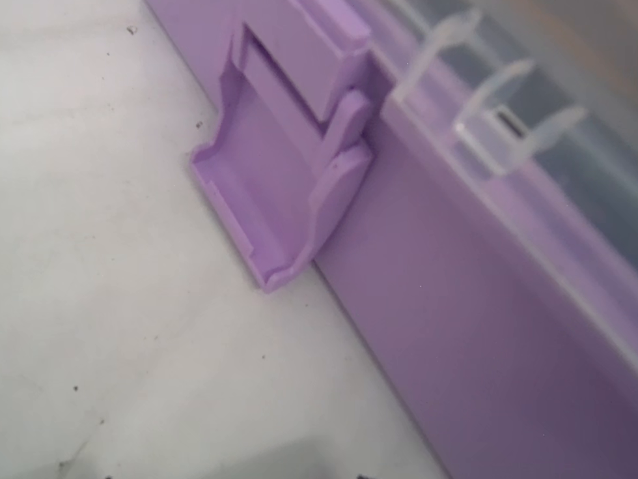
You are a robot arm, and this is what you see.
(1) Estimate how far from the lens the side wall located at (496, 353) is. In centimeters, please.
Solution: About 8.2 cm.
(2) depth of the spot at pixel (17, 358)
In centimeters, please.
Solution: About 9.9 cm.
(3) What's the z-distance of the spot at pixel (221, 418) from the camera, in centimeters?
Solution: About 10.7 cm.
